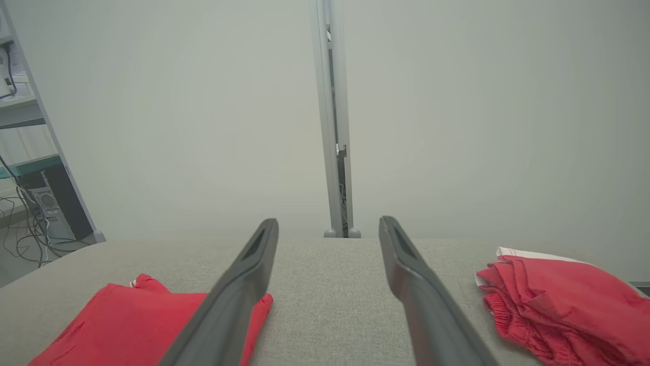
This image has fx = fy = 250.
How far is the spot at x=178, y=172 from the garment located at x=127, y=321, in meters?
My estimate is 0.658 m.
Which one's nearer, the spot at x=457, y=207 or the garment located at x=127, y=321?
It's the garment located at x=127, y=321.
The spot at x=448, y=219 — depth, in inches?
The camera is 27.5 in from the spot at x=448, y=219.
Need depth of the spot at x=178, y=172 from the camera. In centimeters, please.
It's 81.1 cm away.
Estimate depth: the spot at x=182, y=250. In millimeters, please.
The spot at x=182, y=250 sits about 510 mm away.
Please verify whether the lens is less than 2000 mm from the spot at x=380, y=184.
Yes
